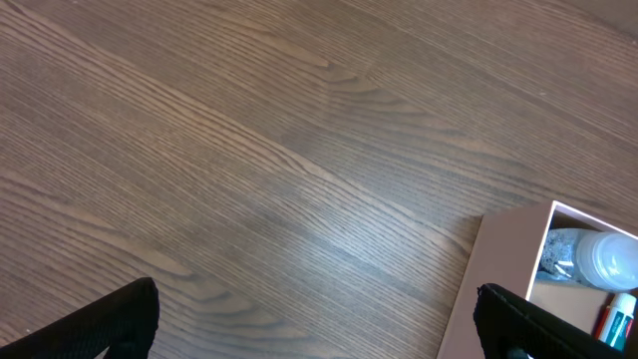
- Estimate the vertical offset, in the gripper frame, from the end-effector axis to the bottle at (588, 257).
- 0.086 meters down.
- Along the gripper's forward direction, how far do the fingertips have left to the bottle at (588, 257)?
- Around 0.121 meters.
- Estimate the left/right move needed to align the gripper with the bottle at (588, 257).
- 0.202 meters right.
